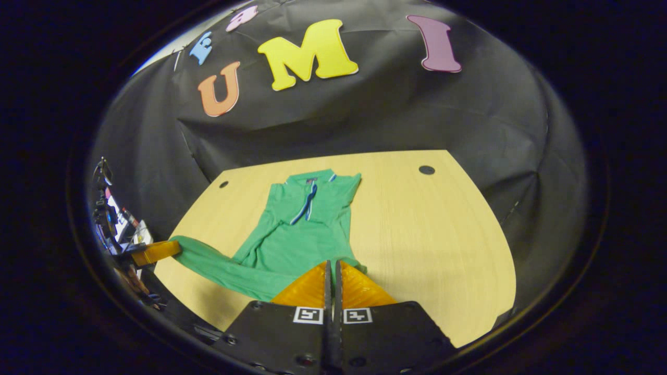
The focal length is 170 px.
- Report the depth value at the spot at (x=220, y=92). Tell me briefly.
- The camera sees the spot at (x=220, y=92) at a depth of 51 cm.
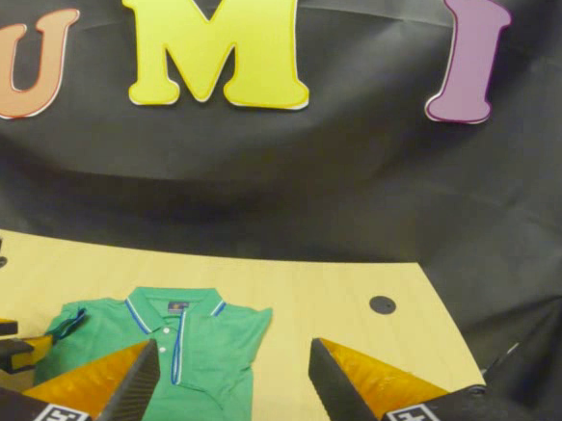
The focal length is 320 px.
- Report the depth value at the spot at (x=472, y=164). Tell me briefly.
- The camera sees the spot at (x=472, y=164) at a depth of 53 cm.
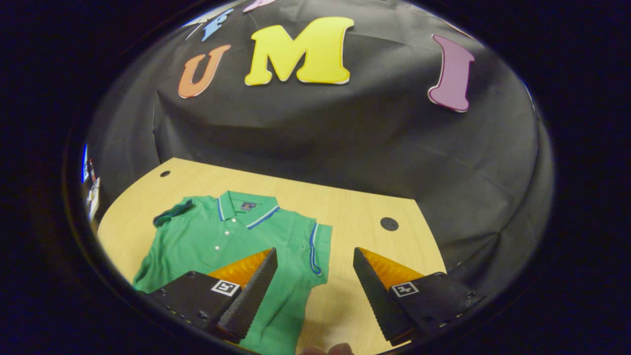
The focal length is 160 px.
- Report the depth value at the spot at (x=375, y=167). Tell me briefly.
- The camera sees the spot at (x=375, y=167) at a depth of 47 cm.
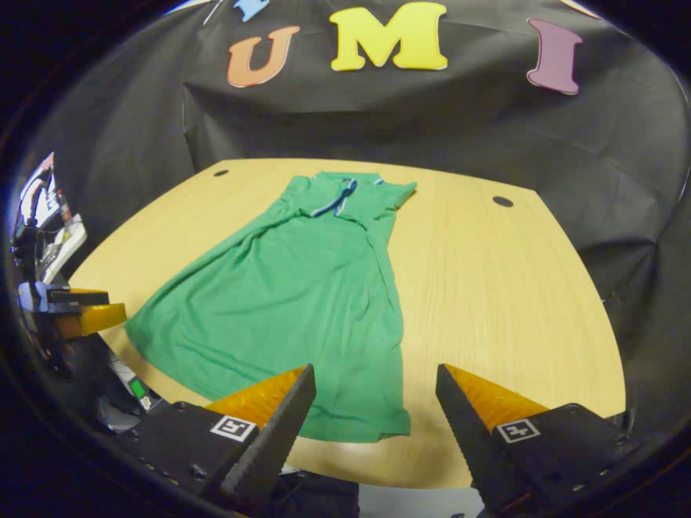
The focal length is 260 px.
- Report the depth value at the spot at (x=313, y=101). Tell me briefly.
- The camera sees the spot at (x=313, y=101) at a depth of 64 cm.
